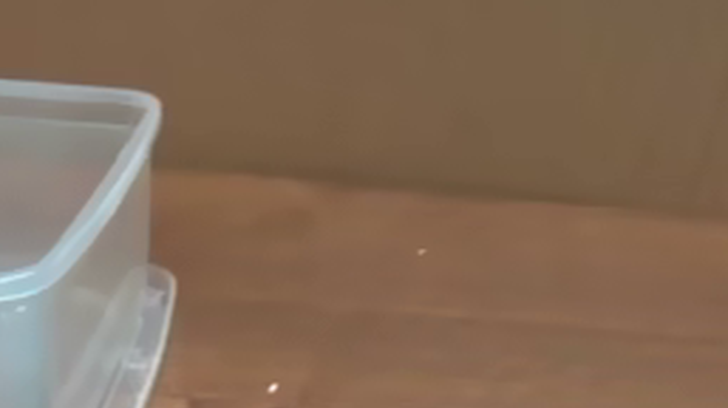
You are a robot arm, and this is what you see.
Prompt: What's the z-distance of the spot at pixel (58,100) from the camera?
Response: 42.8cm

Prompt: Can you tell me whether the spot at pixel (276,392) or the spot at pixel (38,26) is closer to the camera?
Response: the spot at pixel (276,392)

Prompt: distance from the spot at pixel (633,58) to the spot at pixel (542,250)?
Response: 13.6cm

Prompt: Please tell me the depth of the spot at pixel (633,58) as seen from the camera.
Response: 57.9cm

